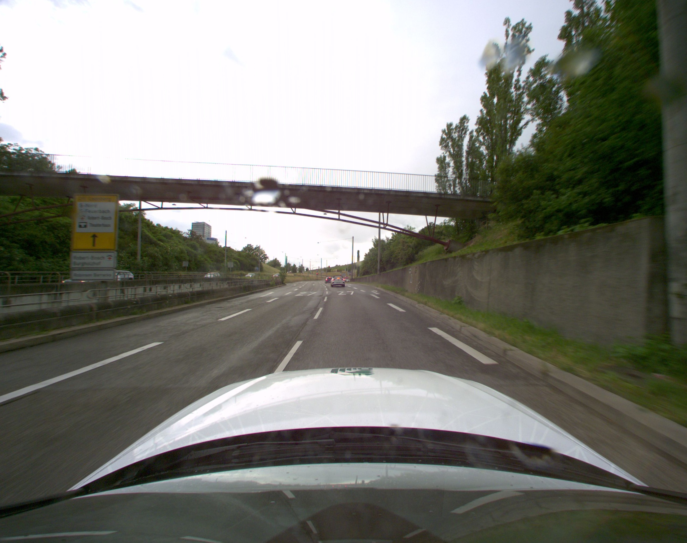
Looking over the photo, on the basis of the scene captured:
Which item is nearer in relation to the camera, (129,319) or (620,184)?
(620,184)

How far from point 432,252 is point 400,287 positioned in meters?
5.26

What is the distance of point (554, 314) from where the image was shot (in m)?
5.39

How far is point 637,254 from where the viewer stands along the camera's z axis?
388 centimetres

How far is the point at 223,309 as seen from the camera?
39.6 ft

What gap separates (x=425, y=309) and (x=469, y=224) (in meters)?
13.8

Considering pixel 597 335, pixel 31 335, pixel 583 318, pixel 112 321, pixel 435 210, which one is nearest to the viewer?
pixel 597 335

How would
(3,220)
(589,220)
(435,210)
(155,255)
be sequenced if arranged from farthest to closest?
(155,255) > (3,220) > (435,210) > (589,220)

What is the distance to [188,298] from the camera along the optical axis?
13364 mm

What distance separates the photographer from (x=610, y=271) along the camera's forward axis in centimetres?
428

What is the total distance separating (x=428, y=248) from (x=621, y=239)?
21.0m

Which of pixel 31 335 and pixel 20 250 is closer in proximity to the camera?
pixel 31 335

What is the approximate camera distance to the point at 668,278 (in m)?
3.55

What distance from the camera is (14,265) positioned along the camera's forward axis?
20.0m

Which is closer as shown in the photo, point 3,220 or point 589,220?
point 589,220

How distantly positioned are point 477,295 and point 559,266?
3695 mm

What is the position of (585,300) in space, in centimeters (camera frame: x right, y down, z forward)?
(434, 55, 470)

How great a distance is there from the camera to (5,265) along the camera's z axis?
1955 centimetres

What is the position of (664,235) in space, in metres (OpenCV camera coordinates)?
(4.47, -0.48, 3.64)

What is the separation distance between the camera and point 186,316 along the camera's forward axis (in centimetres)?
1016

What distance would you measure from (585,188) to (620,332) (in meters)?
4.63

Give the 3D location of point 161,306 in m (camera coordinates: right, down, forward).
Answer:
(-8.23, 1.59, 11.33)

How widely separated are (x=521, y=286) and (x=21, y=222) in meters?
31.3
